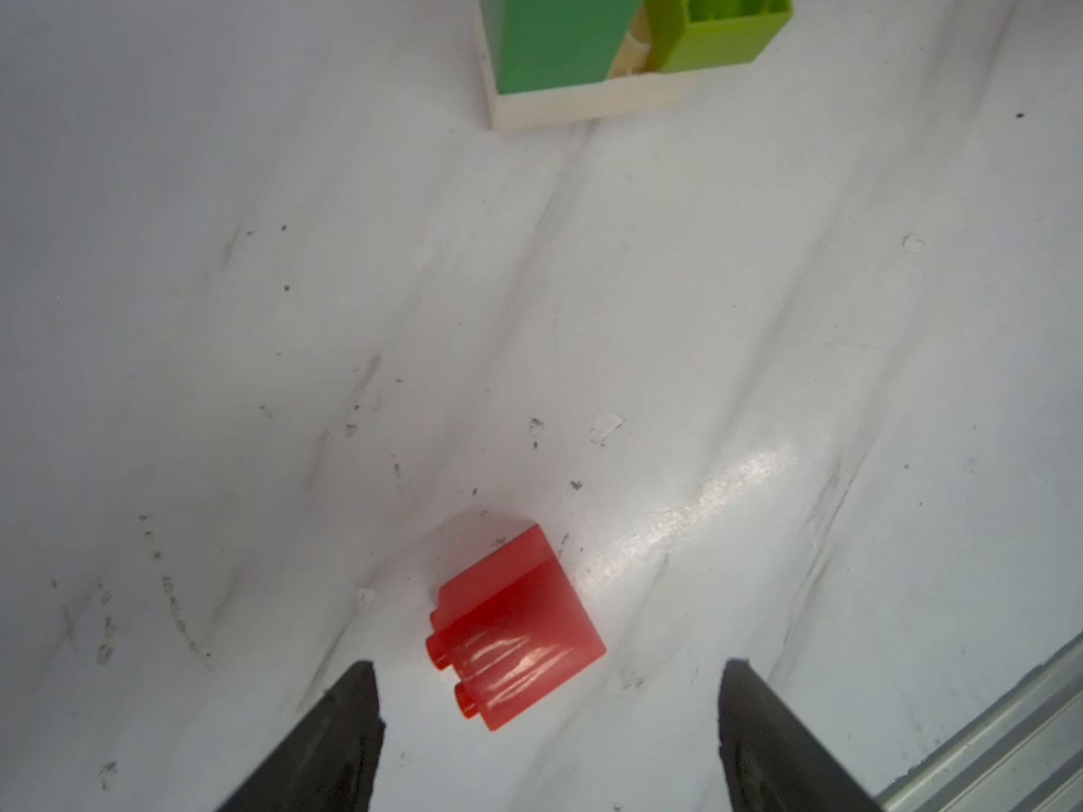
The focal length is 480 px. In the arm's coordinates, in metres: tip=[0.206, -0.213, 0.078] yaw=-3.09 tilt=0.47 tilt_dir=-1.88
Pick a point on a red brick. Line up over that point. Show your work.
Red brick: at (512, 630)
Spot straight below the gripper: (528, 612)
Error right in the picture ≈ -0.004 m
Error up in the picture ≈ -0.004 m
Picture right, in the arm's axes = (cos(yaw), sin(yaw)) = (cos(-3.09), sin(-3.09)) = (-0.999, -0.052)
Picture up, in the arm's axes = (-sin(yaw), cos(yaw)) = (0.052, -0.999)
Move = error right × picture right + error up × picture up = -0.004 × (-0.999, -0.052) + (-0.004) × (0.052, -0.999) = (0.004, 0.004) m
New position = tip + move = (0.206, -0.213) + (0.004, 0.004) = (0.210, -0.209) m
Length of the move = √(0.004² + 0.004²) = 0.006 m
Lined up before moving (within 0.02 m)? 0.006 < 0.02, so yes
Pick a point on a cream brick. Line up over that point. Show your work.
Cream brick: at (584, 109)
Spot straight below the gripper: (528, 612)
Error right in the picture ≈ 0.021 m
Error up in the picture ≈ 0.138 m
Picture right, in the arm's axes = (cos(yaw), sin(yaw)) = (cos(-3.09), sin(-3.09)) = (-0.999, -0.052)
Picture up, in the arm's axes = (-sin(yaw), cos(yaw)) = (0.052, -0.999)
Move = error right × picture right + error up × picture up = 0.021 × (-0.999, -0.052) + 0.138 × (0.052, -0.999) = (-0.014, -0.139) m
New position = tip + move = (0.206, -0.213) + (-0.014, -0.139) = (0.192, -0.352) m
Length of the move = √((-0.014)² + (-0.139)²) = 0.140 m
Lined up before moving (within 0.02 m)? 0.140 ≥ 0.02, so no
